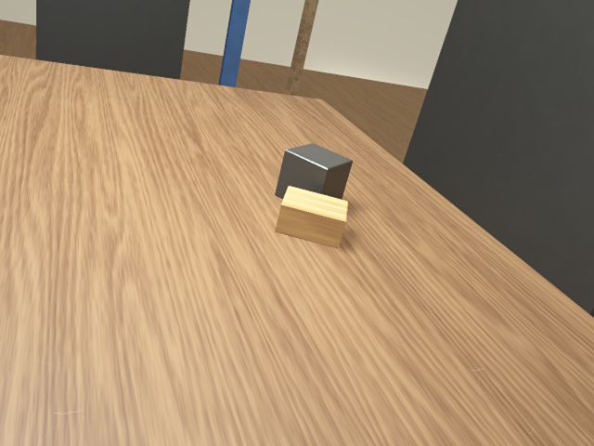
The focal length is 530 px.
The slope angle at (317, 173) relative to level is 90°.
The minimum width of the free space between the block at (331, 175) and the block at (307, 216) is 1 cm.
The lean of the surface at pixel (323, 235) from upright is 0°.
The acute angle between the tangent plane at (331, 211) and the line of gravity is 89°.
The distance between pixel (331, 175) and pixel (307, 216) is 7 cm.
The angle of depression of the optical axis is 26°.
